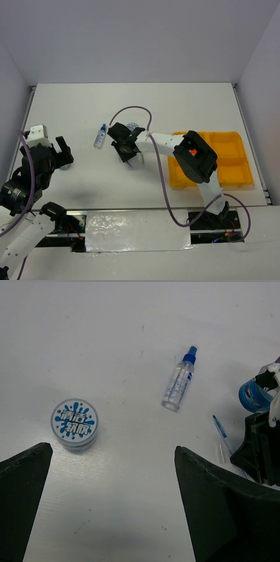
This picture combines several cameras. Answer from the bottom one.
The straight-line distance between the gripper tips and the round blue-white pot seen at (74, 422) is 166 mm.
